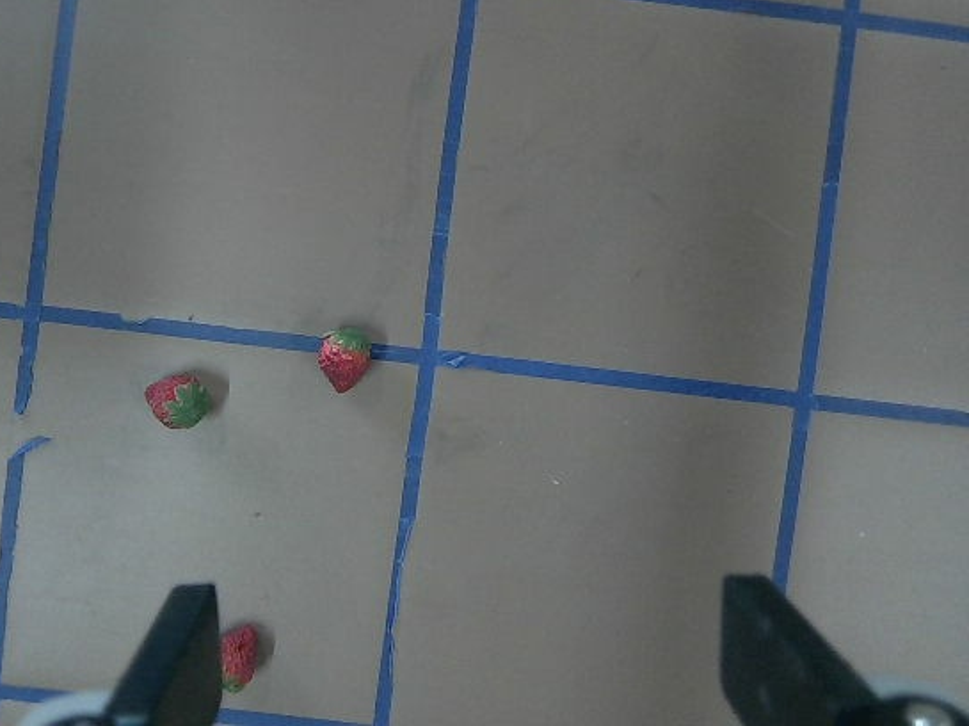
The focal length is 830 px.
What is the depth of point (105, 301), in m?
0.505
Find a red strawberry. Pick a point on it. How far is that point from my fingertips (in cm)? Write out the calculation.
Where the fingertips would meet: at (465, 599), depth ≈ 16.0 cm
Red strawberry: at (347, 347), depth ≈ 48.2 cm
Forward = object depth - fingertip depth = 48.2 - 16.0 = 32.2 cm
Right of the fingertips ≈ -4.4 cm
Down from the fingertips ≈ -3.1 cm
Total distance = √(forward² + right² + down²) = √(32.2² + (-4.4)² + (-3.1)²) = 32.6 cm
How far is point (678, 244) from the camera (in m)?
0.508
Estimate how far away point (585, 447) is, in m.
0.514
